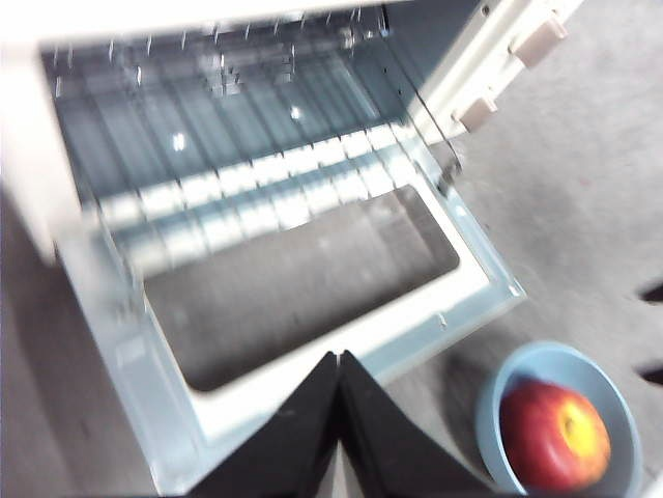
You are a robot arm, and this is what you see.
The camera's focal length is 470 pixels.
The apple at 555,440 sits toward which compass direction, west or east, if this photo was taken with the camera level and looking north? East
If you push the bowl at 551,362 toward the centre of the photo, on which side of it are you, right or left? Right
